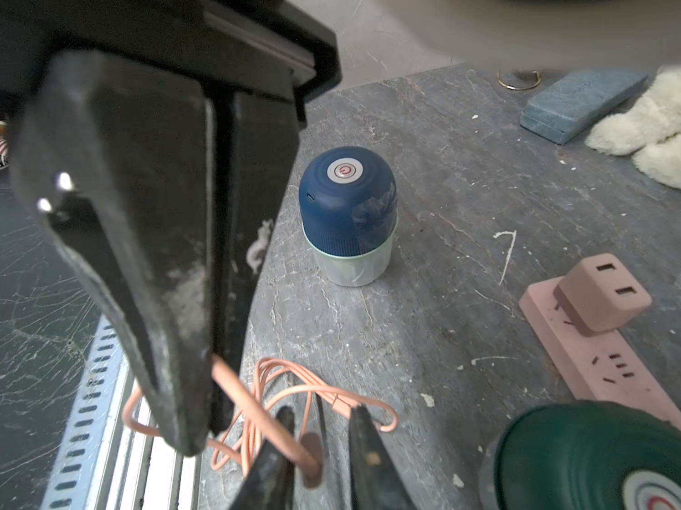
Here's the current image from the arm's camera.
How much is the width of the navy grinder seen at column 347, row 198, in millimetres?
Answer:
Around 80 millimetres.
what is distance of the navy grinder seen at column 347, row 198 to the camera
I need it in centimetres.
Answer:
Around 23.5 centimetres.
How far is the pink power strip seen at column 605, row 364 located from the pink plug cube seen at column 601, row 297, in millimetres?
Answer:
Around 51 millimetres.
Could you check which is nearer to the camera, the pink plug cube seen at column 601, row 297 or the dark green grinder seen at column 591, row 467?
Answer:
The dark green grinder.
